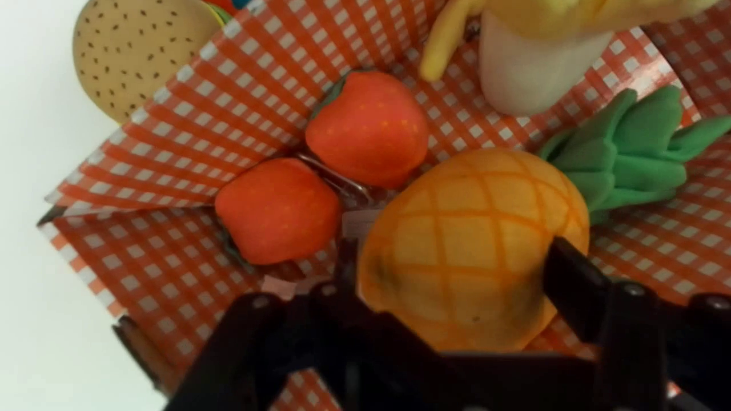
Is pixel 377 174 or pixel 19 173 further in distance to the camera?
pixel 19 173

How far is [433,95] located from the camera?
8.50 inches

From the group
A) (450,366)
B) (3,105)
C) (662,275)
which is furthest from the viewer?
(3,105)

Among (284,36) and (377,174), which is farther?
(377,174)

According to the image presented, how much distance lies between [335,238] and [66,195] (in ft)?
0.37

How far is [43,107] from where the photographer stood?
246 millimetres

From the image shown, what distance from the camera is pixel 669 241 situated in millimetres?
180

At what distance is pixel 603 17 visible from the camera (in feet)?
0.42

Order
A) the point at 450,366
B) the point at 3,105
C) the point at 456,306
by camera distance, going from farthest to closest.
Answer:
the point at 3,105 → the point at 456,306 → the point at 450,366

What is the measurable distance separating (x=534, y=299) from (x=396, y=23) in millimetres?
126

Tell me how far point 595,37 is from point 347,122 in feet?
0.31

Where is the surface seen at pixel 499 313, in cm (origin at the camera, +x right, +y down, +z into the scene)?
(4.4, 3.5, 14.0)

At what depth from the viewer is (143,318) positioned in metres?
0.15

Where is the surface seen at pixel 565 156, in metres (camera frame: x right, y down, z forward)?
(0.092, -0.024, 0.196)

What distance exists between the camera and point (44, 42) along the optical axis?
0.791ft

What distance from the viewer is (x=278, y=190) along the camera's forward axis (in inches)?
7.46

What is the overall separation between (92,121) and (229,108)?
13.8 cm

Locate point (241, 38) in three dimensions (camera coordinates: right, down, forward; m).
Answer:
(-0.040, -0.054, 0.135)

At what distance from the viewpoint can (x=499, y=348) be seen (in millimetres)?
144

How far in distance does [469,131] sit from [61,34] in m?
0.24

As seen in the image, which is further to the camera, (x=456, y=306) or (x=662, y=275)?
(x=662, y=275)

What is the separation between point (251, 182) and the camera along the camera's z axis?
0.629 feet
